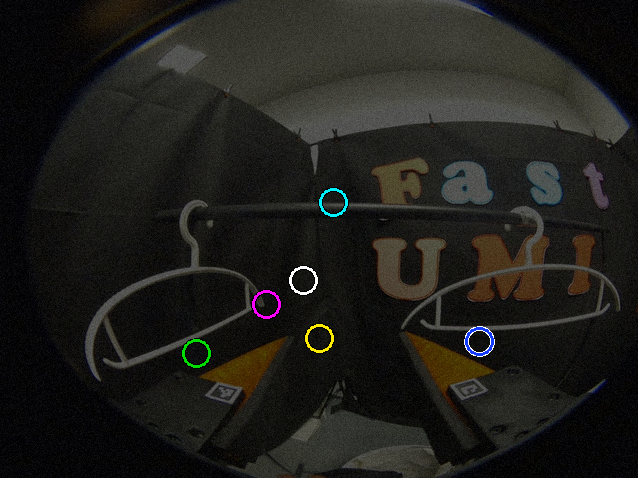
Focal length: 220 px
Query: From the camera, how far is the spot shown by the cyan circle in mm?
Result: 1197
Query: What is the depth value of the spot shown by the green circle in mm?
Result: 496
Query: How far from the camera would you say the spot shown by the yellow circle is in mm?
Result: 999
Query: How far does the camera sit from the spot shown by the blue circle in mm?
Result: 631
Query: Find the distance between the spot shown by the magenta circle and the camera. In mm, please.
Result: 798
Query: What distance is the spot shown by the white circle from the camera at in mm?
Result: 1025
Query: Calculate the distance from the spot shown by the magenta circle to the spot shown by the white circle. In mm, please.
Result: 274
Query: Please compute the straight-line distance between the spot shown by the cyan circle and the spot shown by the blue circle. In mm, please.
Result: 1131
